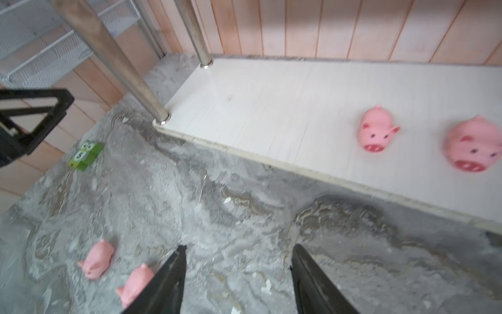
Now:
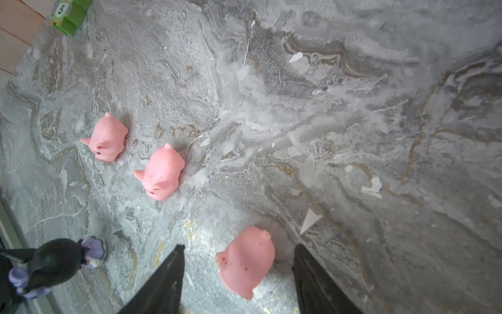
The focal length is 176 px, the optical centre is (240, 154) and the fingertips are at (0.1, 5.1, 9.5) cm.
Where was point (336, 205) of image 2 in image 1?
[248, 302]
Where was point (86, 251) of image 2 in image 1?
out of view
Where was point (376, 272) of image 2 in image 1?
out of view
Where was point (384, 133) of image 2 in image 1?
[271, 250]
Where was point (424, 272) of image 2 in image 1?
out of view
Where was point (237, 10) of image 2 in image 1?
[197, 167]
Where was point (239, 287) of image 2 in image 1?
out of view
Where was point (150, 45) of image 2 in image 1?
[140, 184]
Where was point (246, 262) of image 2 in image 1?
out of view
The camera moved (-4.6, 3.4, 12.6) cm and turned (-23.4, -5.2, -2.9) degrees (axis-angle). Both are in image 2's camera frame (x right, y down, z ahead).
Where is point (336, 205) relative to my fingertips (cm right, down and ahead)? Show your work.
In image 1: (248, 302)
Lens distortion: small
With the camera's turn undone = (248, 302) rotated by (23.4, 5.2, 2.9) degrees = (257, 208)
Parallax in x = 257 - 336 = -79 px
Pixels from centre = 257 - 240 = 17 px
Depth = (focal length * move right - pixels from centre * move ahead) / parallax = (176 * (-4.6) - 17 * 12.6) / (-79) = (-809.6 - 214.2) / (-79) = -1023.8 / (-79) = 13.0 cm
Right of the camera ≈ 7.2 cm
Down from the camera ≈ 3.5 cm
From the fingertips = (right, down, depth) - fingertips = (7.2, 3.5, 13.0) - (0.1, 5.1, 9.5) = (7.1, -1.6, 3.5) cm
Would closing now pinch that exact spot? no
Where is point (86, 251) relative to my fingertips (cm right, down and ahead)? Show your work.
In image 1: out of view, so can't triangulate
Estimated depth ≈ 16.6 cm
Right of the camera ≈ -14.6 cm
Down from the camera ≈ 8.6 cm
From the fingertips = (right, down, depth) - fingertips = (-14.6, 8.6, 16.6) - (0.1, 5.1, 9.5) = (-14.7, 3.5, 7.1) cm
Would closing now pinch that exact spot? no
